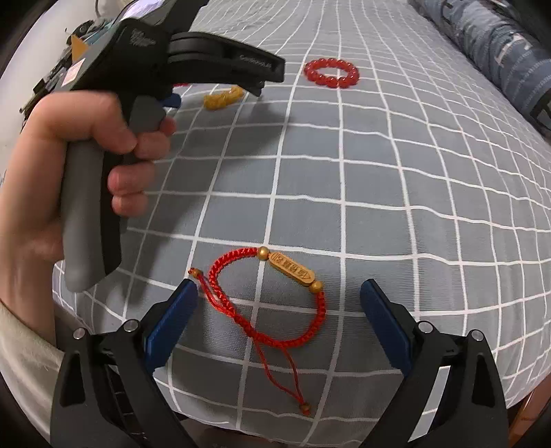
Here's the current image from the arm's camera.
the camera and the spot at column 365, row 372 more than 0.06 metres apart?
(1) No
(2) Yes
(2) Yes
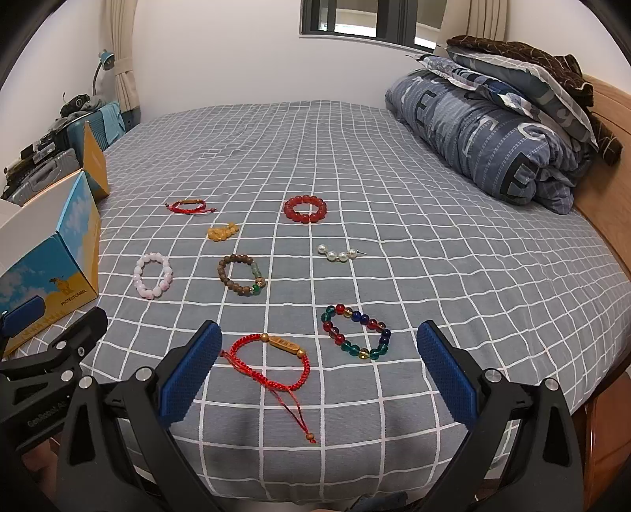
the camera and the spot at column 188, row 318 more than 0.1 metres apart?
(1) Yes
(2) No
(1) Yes
